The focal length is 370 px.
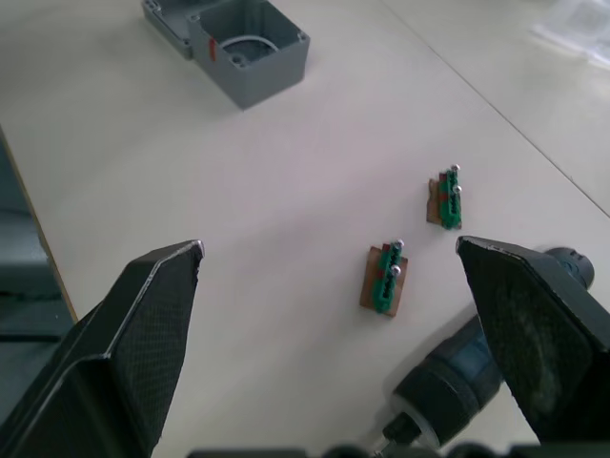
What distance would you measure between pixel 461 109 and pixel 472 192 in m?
0.09

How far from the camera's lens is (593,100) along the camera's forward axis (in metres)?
0.37

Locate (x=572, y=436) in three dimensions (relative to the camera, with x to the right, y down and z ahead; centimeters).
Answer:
(4.5, 3.5, 6.3)

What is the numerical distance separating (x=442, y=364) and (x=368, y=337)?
48 mm

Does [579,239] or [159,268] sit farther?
[579,239]

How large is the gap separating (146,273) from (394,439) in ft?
0.60

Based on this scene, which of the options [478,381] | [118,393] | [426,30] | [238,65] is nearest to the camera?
[118,393]

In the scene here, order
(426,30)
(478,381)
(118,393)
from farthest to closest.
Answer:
(426,30) → (478,381) → (118,393)

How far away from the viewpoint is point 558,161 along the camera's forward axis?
32.6 centimetres

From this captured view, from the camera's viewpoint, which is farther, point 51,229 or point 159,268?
point 51,229

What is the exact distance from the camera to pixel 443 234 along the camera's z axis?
0.28 metres

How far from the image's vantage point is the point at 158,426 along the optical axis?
7.3 cm

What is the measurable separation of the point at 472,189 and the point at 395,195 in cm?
6.6

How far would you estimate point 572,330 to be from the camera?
2.44 inches

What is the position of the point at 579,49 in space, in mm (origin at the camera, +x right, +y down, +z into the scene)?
(304, -196, 409)

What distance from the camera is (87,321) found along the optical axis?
6.5cm

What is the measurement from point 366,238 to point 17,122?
0.28 meters

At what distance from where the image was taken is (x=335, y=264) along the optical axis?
0.26 m

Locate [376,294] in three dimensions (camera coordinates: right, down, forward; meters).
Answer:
(0.046, 0.043, 0.240)

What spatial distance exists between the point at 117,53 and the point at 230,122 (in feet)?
0.42

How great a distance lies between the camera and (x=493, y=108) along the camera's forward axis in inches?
13.76

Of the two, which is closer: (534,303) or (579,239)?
(534,303)

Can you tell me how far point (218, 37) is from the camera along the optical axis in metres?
0.34
